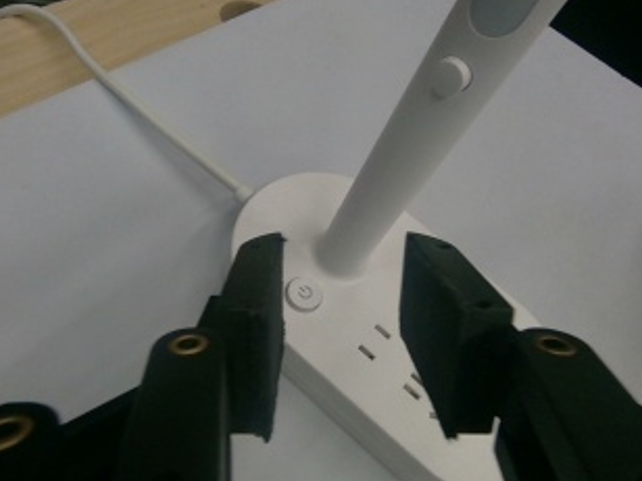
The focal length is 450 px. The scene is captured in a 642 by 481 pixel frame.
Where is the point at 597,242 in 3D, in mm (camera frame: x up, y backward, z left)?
(-1, -313, -187)

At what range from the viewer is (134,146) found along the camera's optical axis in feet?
0.82

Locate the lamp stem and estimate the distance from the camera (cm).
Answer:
(403, 148), 14.2 cm

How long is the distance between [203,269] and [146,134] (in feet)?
0.30

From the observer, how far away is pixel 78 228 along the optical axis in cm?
21.6

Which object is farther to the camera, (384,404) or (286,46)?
(286,46)

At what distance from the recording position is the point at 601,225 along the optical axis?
1.060 ft

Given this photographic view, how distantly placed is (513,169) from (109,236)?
0.881 ft

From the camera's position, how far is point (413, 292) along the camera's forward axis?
0.10 meters

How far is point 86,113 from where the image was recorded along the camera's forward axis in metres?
0.25

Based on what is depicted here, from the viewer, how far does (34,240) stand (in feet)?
0.68

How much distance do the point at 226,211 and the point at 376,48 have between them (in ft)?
0.65

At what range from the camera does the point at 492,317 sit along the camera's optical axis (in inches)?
3.00

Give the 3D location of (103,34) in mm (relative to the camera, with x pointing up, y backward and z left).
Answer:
(147, -314, 155)

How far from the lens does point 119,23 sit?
324 mm

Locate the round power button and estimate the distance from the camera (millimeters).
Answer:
(305, 296), 195 millimeters

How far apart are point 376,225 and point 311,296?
0.04 m

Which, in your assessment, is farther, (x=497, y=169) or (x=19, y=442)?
(x=497, y=169)

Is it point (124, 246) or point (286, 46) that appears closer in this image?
point (124, 246)
